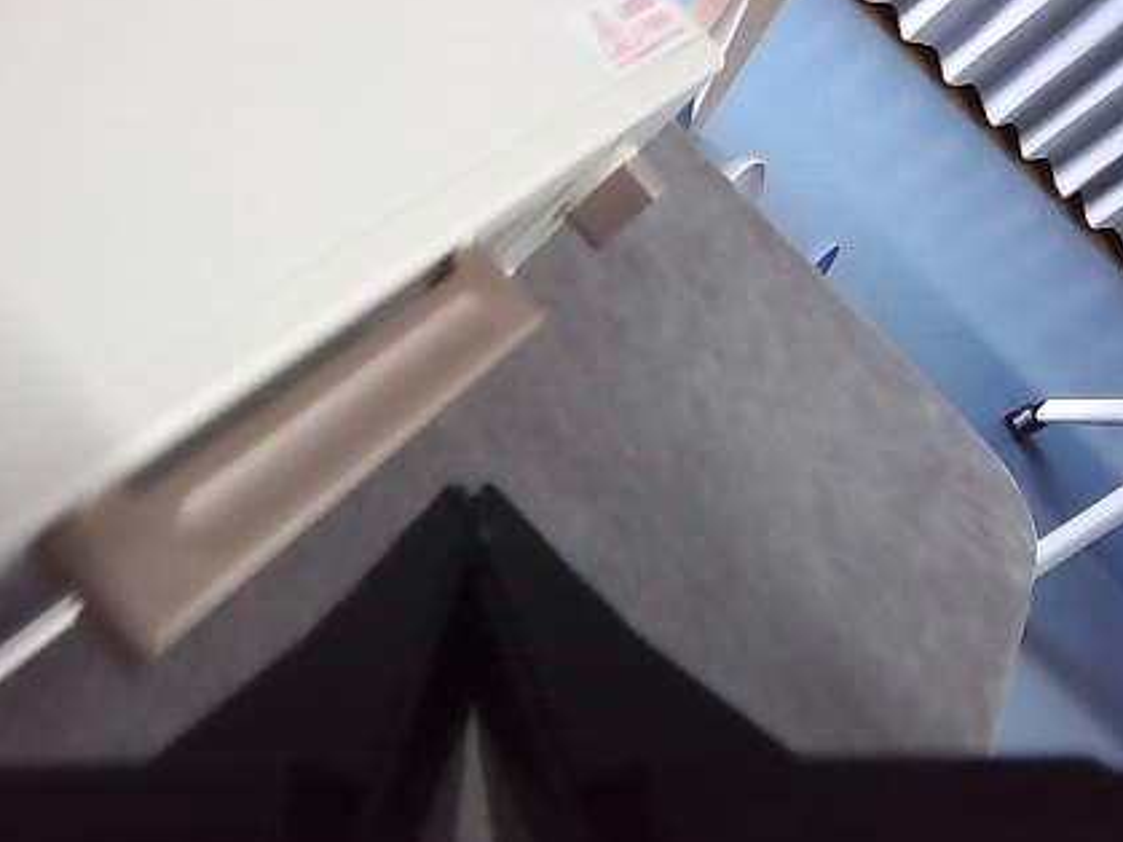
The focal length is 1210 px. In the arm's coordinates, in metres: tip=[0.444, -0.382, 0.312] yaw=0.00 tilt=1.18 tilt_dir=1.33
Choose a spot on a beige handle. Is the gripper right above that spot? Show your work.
Beige handle: at (301, 454)
Where the gripper would land: (194, 823)
Error right in the picture ~ 0.013 m
Error up in the picture ~ 0.074 m
Picture right, in the arm's axes = (cos(yaw), sin(yaw)) = (cos(0.00), sin(0.00)) = (1.000, 0.000)
Picture up, in the arm's axes = (-sin(yaw), cos(yaw)) = (0.000, 1.000)
Move = error right * picture right + error up * picture up = 0.013 * (1.000, 0.000) + 0.074 * (0.000, 1.000) = (0.013, 0.074) m
Goal = tip + move = (0.444, -0.382) + (0.013, 0.074) = (0.457, -0.308) m
Distance to move = sqrt(0.013**2 + 0.074**2) = 0.075 m
Lined up (within 0.02 m)? 0.075 >= 0.02, so no
